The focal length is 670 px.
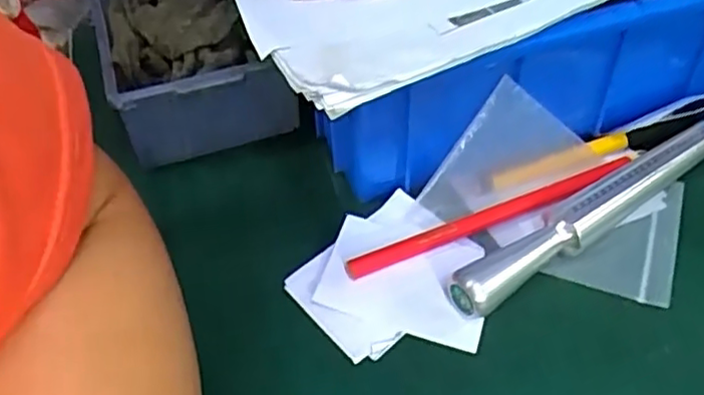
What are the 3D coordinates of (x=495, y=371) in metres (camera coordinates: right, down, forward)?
(0.059, 0.071, 0.274)

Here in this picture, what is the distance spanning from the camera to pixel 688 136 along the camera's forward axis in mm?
336

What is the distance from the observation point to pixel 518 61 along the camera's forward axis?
0.292 metres

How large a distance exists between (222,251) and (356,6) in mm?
134

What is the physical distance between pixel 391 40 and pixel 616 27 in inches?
4.14

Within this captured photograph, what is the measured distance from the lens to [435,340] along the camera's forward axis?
0.936ft

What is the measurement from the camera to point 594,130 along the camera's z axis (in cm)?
35.3

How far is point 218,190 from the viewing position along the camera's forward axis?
35.6 centimetres

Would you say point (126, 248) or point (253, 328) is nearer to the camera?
point (126, 248)

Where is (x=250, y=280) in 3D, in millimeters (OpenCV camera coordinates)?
(-48, 39, 313)

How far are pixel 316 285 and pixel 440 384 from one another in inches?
2.72

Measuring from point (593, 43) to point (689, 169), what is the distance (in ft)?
0.292

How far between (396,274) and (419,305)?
18mm

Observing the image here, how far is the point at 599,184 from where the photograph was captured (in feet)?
1.033

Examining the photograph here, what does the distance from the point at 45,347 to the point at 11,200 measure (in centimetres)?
5.1

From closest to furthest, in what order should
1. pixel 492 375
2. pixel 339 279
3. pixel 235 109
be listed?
1. pixel 492 375
2. pixel 339 279
3. pixel 235 109

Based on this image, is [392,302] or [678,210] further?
[678,210]

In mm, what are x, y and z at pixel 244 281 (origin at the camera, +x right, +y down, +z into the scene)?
(-50, 39, 313)

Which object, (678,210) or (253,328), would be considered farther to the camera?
(678,210)

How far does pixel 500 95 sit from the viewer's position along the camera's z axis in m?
0.305

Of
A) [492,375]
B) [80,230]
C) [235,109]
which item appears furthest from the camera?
[235,109]

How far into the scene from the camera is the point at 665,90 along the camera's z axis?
0.349m

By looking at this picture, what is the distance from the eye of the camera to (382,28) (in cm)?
28.7
